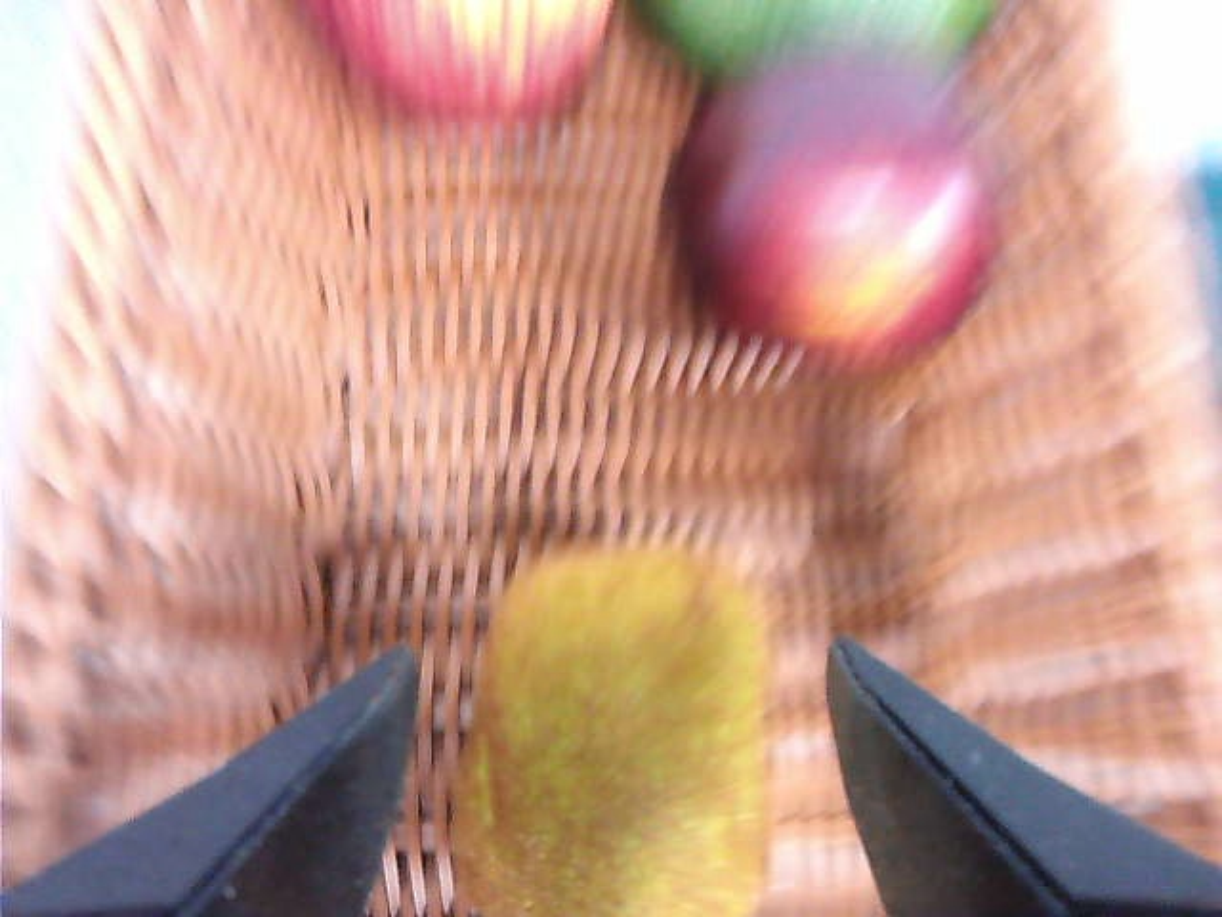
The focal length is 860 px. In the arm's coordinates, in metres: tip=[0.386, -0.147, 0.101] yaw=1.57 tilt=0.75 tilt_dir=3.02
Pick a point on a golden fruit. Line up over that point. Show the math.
Golden fruit: at (615, 734)
Going straight down, the gripper lands at: (619, 686)
Gap right in the picture ≈ 0.000 m
Gap up in the picture ≈ -0.007 m
Picture right, in the arm's axes = (cos(yaw), sin(yaw)) = (cos(1.57), sin(1.57)) = (0.001, 1.000)
Picture up, in the arm's axes = (-sin(yaw), cos(yaw)) = (-1.000, 0.001)
Move = gap right × picture right + gap up × picture up = 0.000 × (0.001, 1.000) + (-0.007) × (-1.000, 0.001) = (0.007, 0.000) m
Goal = tip + move = (0.386, -0.147) + (0.007, 0.000) = (0.393, -0.147) m
Distance to move = √(0.007² + 0.000²) = 0.007 m
Lined up before moving (within 0.02 m)? 0.007 < 0.02, so yes
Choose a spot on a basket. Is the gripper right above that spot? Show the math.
Basket: at (231, 480)
Going straight down, the gripper lands at: (619, 686)
Gap right in the picture ≈ -0.071 m
Gap up in the picture ≈ 0.039 m
Picture right, in the arm's axes = (cos(yaw), sin(yaw)) = (cos(1.57), sin(1.57)) = (0.001, 1.000)
Picture up, in the arm's axes = (-sin(yaw), cos(yaw)) = (-1.000, 0.001)
Move = gap right × picture right + gap up × picture up = -0.071 × (0.001, 1.000) + 0.039 × (-1.000, 0.001) = (-0.039, -0.071) m
Goal = tip + move = (0.386, -0.147) + (-0.039, -0.071) = (0.347, -0.218) m
Distance to move = √((-0.039)² + (-0.071)²) = 0.081 m
Lined up (within 0.02 m)? 0.081 ≥ 0.02, so no
